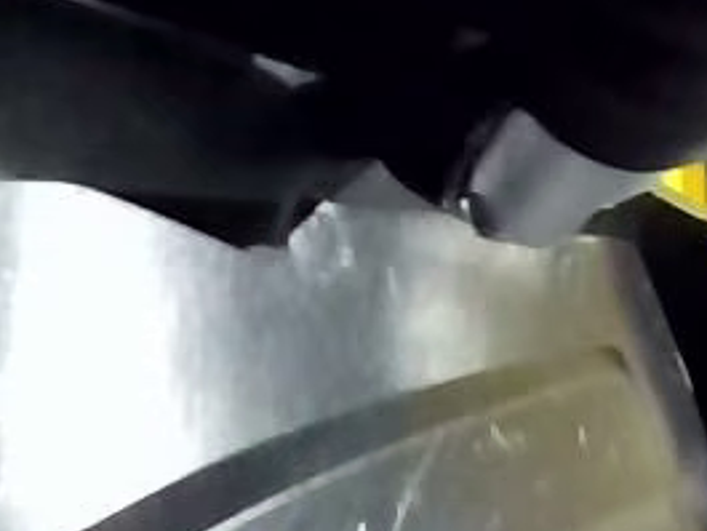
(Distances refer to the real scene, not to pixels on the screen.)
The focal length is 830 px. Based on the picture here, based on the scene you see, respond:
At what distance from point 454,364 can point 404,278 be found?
16mm

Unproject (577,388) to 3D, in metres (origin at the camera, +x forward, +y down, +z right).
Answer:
(0.145, 0.021, 0.037)

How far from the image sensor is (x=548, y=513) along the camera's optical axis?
134mm

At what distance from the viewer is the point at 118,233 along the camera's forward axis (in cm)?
9.4

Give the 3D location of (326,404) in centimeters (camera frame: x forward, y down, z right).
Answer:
(11.0, 1.8, -0.4)

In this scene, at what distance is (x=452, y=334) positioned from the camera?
12.5 cm

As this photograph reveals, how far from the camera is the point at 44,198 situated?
0.295 ft

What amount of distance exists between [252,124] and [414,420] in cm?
4.7

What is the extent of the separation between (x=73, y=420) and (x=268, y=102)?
0.152 feet

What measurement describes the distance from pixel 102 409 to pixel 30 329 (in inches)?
0.48

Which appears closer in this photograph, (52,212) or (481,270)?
(52,212)

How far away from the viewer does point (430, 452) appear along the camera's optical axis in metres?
0.120

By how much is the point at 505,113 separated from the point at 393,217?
3.9 centimetres

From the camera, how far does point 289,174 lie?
108 mm

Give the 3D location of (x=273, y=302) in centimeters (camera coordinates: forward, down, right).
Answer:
(10.6, 0.5, -1.1)

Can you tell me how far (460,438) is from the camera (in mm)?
124

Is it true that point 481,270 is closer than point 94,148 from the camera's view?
No

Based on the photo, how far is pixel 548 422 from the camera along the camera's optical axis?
138 mm

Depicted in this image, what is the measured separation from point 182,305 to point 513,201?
0.040 meters

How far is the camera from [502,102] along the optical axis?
0.269 feet
